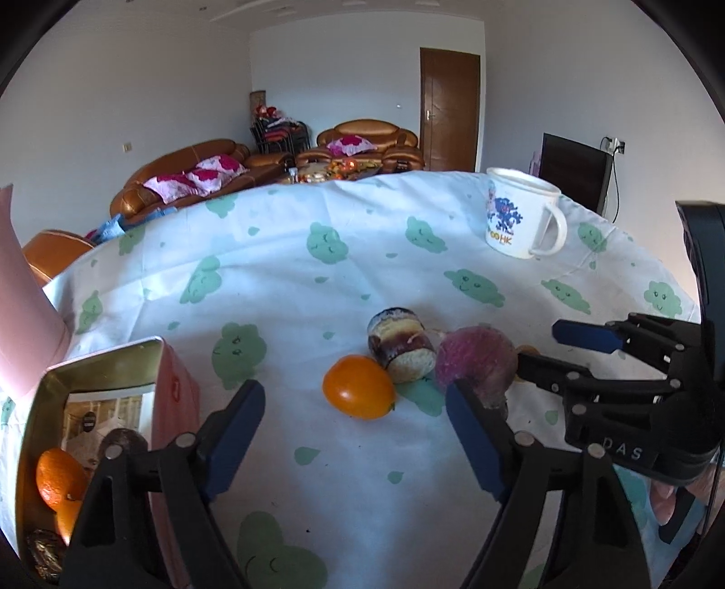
If a tape measure were stretched from the orange kumquat to the purple round fruit seen at (476,365), which way would it unroll in the image, right or left?
A: right
B: left
A
If the image were rotated 180 degrees, which side would the purple round fruit seen at (476,365) be on, right or left?
A: left
B: right
A
